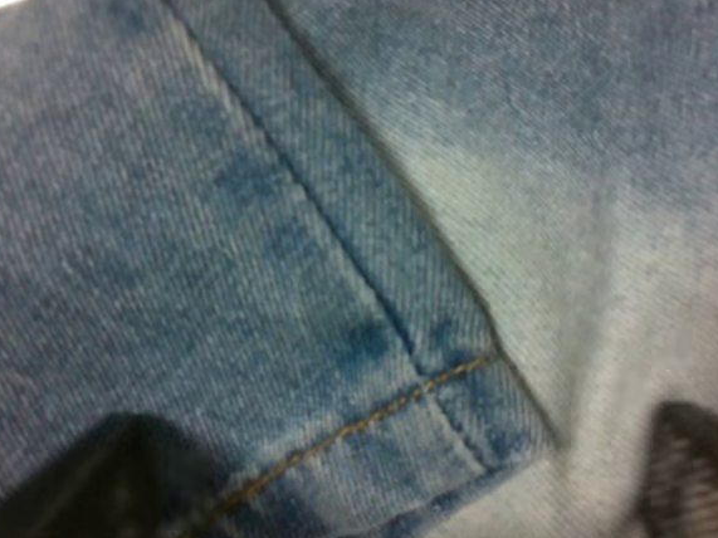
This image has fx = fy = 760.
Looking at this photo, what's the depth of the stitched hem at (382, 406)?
10.9 centimetres.
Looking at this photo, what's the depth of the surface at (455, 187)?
11.3 centimetres.
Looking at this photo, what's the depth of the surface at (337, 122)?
10.9 centimetres.
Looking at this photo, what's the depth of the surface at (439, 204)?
11.2 centimetres.
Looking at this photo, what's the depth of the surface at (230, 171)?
10.6 centimetres.
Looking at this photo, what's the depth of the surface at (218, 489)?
10.9 centimetres.
